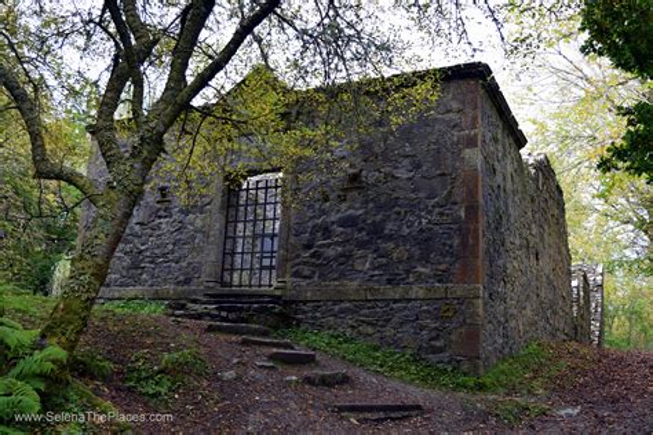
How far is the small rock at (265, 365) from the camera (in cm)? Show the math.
Endpoints: (254, 363), (276, 365)
True span ≈ 23.7 cm
Span in pixels = √((276 - 254)² + (365 - 363)²) = 22 px
Focal length ≈ 540 px
Depth = focal length × true span / span in pixels = 540 × 23.7 / 22 = 581.7 cm
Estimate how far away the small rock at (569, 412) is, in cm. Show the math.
Endpoints: (554, 413), (580, 410)
True span ≈ 30.0 cm
Span in pixels = √((580 - 554)² + (413 - 410)²) = 26 px
Depth = focal length × true span / span in pixels = 540 × 30.0 / 26 = 623.1 cm
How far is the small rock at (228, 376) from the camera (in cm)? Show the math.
Endpoints: (219, 377), (237, 374)
True span ≈ 18.1 cm
Span in pixels = √((237 - 219)² + (377 - 374)²) = 18 px
Depth = focal length × true span / span in pixels = 540 × 18.1 / 18 = 543.0 cm
